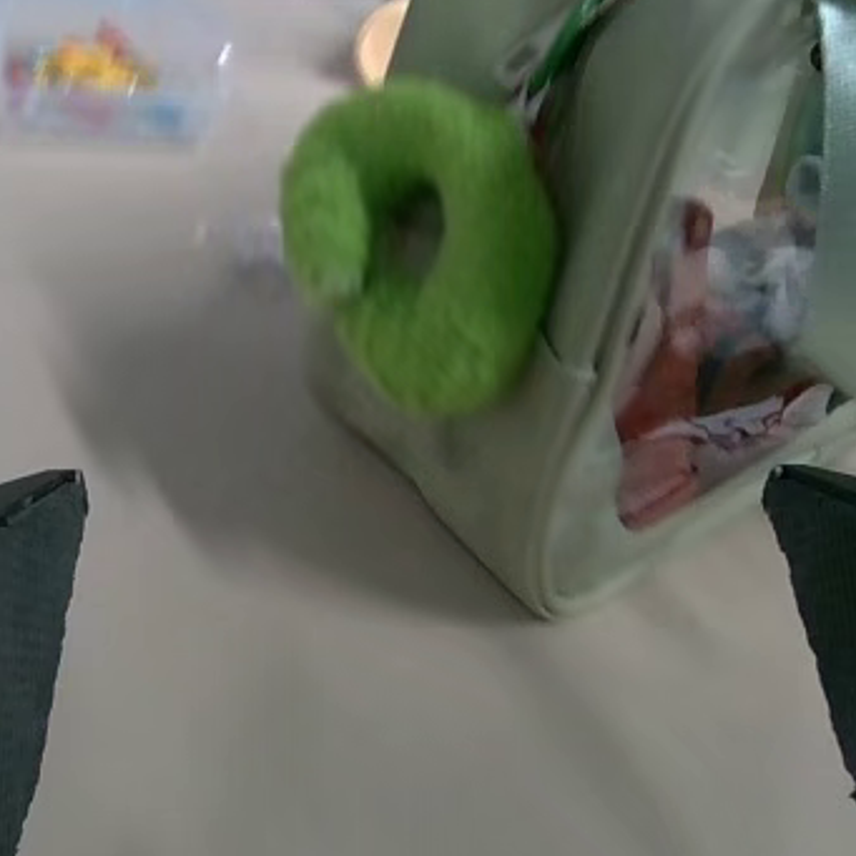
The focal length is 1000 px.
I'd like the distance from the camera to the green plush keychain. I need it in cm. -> around 19.1 cm
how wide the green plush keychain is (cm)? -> around 5.3 cm
